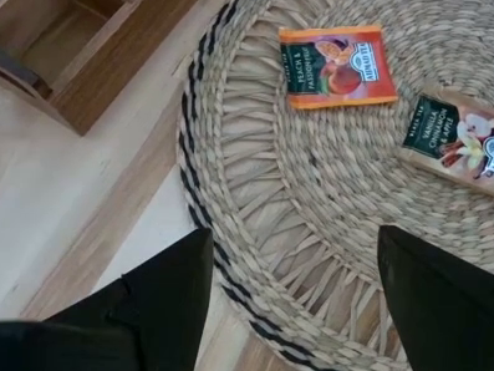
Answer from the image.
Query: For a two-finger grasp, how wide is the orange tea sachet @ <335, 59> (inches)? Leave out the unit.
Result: 2.8
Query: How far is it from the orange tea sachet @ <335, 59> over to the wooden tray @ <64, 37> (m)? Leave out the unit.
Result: 0.193
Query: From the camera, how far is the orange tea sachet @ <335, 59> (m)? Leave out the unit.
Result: 0.282
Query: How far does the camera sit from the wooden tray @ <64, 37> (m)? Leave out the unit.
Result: 0.285
